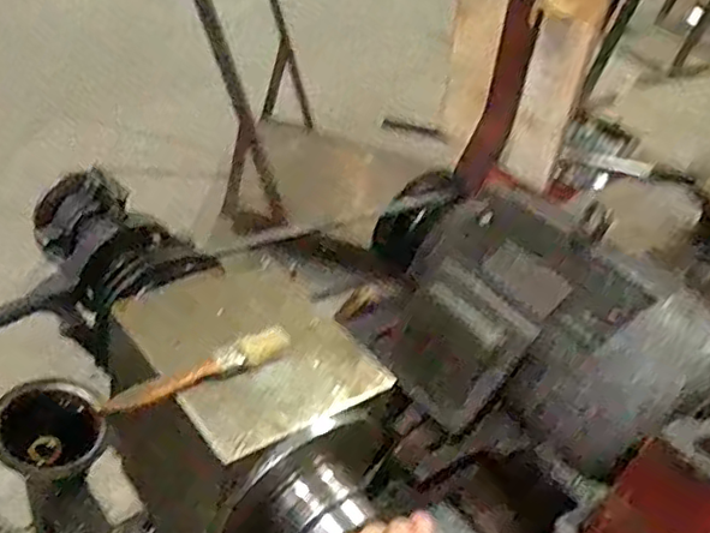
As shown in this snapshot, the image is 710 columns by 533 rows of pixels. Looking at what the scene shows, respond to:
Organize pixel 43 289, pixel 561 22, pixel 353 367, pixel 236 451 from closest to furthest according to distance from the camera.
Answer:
pixel 236 451 → pixel 353 367 → pixel 43 289 → pixel 561 22

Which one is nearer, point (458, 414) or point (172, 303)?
point (172, 303)

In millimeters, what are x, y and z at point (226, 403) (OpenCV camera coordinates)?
(-91, 98, 476)

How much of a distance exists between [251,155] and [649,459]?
1.656 m

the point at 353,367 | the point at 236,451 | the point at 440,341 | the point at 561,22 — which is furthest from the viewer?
the point at 561,22

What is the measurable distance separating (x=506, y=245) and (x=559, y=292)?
74 millimetres

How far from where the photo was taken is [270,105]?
2.657m

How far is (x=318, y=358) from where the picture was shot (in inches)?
20.73

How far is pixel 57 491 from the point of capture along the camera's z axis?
2.282 ft

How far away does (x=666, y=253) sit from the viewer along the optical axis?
1.361 m

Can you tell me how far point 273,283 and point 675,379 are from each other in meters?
0.362

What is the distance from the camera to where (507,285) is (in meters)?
0.714

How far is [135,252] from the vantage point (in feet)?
2.211

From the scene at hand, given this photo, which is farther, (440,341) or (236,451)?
(440,341)

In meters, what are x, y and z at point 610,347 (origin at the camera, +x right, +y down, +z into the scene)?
(0.219, 0.079, 0.684)

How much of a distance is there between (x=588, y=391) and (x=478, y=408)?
0.095 meters

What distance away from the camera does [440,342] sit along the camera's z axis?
0.687 meters

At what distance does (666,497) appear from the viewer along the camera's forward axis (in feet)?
1.980

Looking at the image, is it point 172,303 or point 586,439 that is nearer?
point 172,303

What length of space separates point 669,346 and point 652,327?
0.022 m

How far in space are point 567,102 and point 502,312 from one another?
35.1 centimetres

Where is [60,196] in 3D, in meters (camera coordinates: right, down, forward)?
(-0.307, -0.074, 0.694)

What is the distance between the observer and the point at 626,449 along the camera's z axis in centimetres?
68.2
